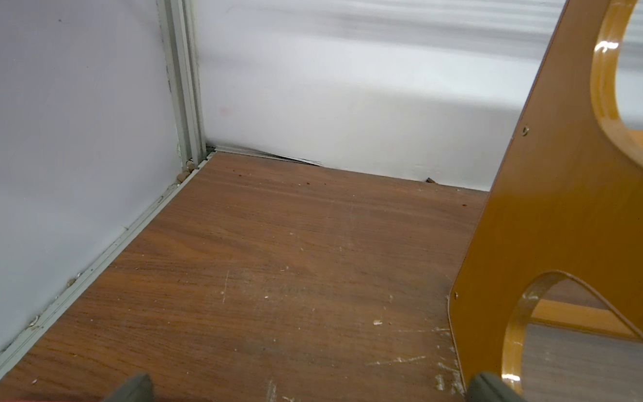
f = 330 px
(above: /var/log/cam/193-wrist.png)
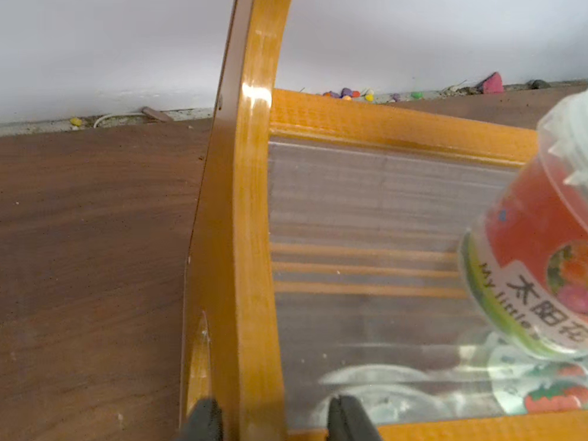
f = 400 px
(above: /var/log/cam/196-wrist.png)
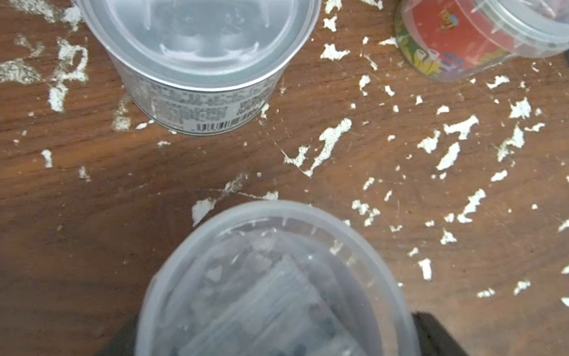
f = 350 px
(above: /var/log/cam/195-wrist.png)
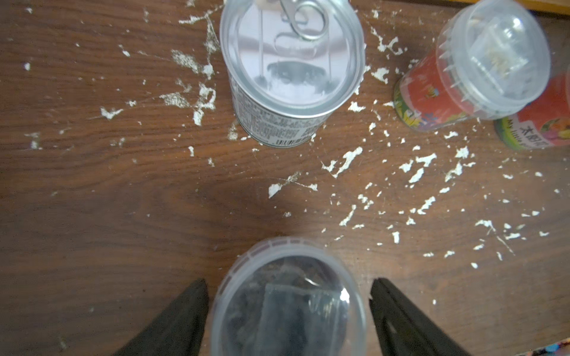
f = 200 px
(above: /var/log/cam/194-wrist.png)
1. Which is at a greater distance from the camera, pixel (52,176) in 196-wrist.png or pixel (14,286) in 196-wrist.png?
pixel (52,176) in 196-wrist.png
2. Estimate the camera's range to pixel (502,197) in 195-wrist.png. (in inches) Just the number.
7.6
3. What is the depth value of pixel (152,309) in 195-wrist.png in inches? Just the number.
3.1
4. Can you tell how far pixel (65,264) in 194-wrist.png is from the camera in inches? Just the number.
4.9
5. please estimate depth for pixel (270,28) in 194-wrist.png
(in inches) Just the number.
4.0
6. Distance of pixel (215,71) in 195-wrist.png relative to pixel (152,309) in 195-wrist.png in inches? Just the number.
2.4
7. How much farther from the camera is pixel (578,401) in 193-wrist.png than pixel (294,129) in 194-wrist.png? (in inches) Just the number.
4.3
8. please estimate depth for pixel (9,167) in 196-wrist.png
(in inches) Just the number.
11.1
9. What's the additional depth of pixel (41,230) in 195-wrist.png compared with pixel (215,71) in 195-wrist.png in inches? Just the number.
1.4
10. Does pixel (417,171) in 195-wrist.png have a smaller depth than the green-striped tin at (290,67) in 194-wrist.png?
No.
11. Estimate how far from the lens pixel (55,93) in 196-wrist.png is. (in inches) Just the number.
12.7
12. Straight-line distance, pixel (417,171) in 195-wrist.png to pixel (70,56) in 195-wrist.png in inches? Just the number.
6.7
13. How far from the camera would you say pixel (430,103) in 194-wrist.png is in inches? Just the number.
5.8
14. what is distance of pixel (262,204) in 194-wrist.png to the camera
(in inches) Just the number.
5.9
